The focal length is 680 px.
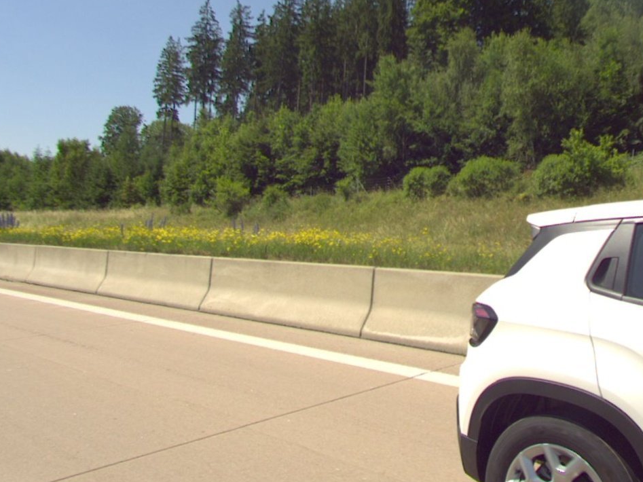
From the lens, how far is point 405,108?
51.6 m

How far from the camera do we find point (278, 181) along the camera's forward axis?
6108cm

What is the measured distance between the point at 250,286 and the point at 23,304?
4.55 meters

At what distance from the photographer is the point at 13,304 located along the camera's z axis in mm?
12398

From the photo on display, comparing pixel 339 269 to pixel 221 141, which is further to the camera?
pixel 221 141

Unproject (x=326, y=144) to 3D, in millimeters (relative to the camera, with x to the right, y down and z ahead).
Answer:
(490, -8089, 58474)

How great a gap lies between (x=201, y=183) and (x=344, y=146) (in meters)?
19.2

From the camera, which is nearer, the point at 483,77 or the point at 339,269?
the point at 339,269

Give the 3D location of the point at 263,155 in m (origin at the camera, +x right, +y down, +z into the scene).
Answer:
(-5.25, -7.79, 63.51)

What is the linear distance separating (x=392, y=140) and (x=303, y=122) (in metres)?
13.9

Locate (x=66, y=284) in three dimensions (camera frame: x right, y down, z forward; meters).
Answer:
(-5.02, 0.83, 14.31)

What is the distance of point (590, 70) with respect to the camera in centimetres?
4472

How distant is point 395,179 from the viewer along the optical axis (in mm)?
53038

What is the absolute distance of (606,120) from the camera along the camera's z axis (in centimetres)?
4333

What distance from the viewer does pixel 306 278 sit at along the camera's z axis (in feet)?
29.7

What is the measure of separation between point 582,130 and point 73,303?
3801cm

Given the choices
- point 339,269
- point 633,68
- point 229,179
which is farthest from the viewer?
point 229,179

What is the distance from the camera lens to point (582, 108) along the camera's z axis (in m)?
41.8

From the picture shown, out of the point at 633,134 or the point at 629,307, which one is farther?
the point at 633,134

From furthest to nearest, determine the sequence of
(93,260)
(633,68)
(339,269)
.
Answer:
(633,68) > (93,260) > (339,269)

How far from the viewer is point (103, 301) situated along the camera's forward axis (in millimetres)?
12539

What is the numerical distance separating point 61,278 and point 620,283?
13125mm

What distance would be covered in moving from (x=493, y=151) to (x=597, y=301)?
4618cm
